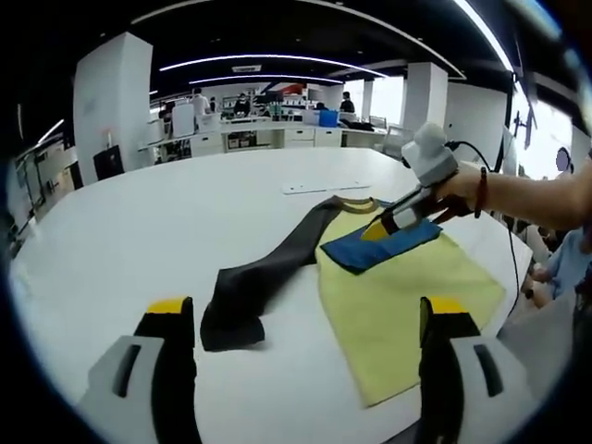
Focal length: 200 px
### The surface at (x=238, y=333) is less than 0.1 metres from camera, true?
No

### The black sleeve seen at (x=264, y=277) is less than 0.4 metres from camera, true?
Yes

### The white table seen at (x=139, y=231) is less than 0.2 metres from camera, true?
No

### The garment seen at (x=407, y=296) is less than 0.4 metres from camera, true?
Yes

